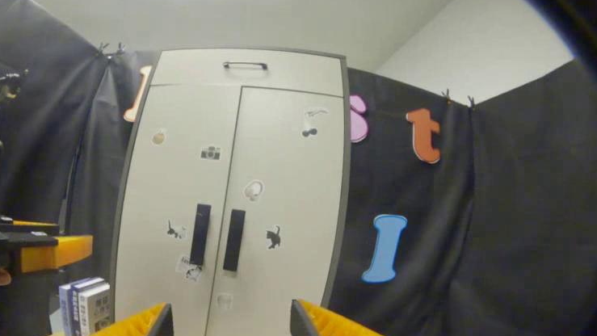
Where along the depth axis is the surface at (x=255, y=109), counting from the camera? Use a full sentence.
The surface at (x=255, y=109) has a depth from the camera of 574 millimeters.
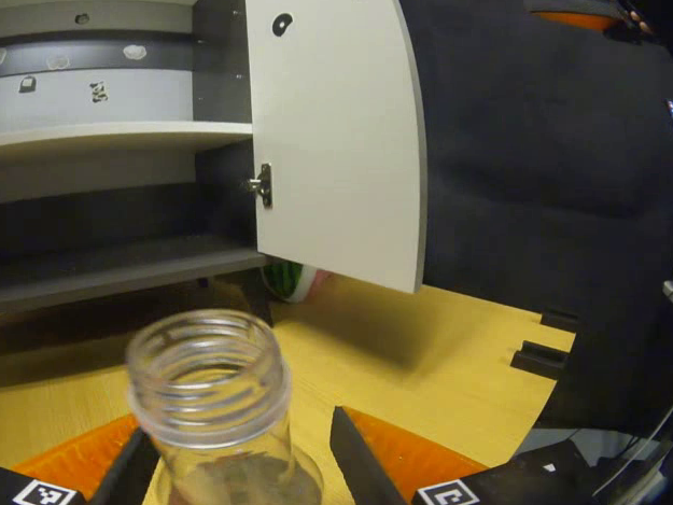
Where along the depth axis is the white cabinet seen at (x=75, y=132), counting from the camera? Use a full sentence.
The white cabinet seen at (x=75, y=132) has a depth from the camera of 258 millimeters.
